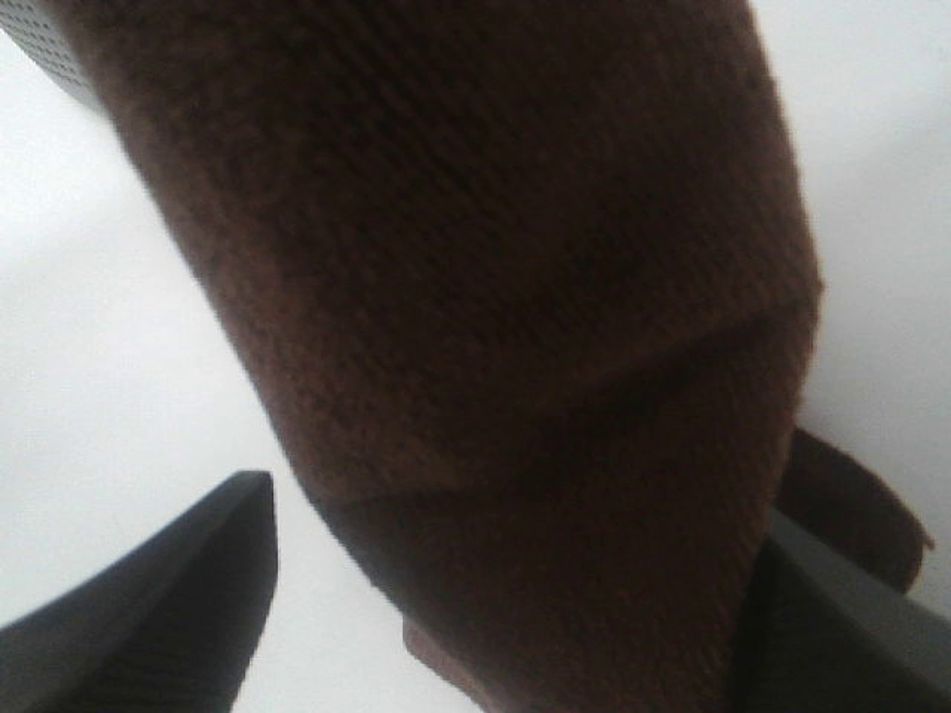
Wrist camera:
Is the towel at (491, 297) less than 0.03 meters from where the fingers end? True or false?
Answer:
False.
